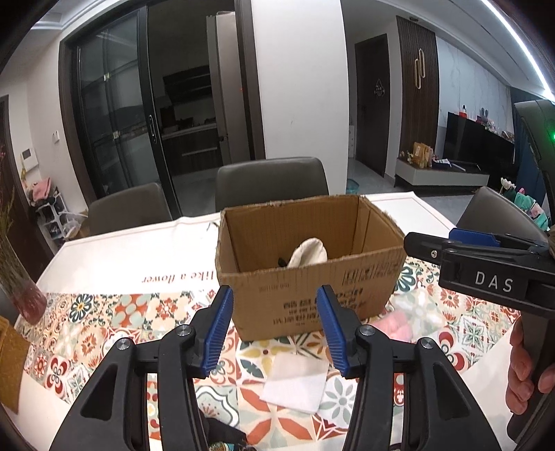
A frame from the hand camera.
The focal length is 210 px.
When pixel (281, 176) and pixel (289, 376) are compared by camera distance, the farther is pixel (281, 176).
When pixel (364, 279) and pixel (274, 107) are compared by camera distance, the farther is pixel (274, 107).
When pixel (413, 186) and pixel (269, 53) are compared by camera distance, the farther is pixel (413, 186).
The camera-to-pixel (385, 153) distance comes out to 247.4 centimetres.
